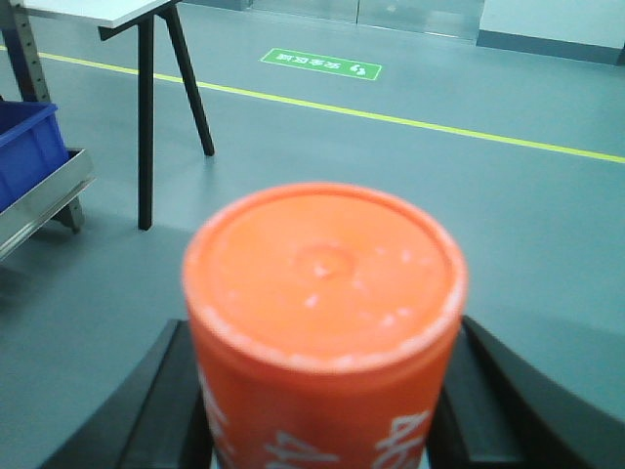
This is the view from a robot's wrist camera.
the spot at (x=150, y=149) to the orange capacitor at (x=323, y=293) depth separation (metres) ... 1.51
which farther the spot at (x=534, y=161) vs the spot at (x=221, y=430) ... spot at (x=534, y=161)
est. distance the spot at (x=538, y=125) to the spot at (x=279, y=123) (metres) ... 1.27
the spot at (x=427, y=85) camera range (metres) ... 2.78
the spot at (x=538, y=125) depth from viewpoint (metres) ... 2.41
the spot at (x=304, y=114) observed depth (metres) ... 2.42
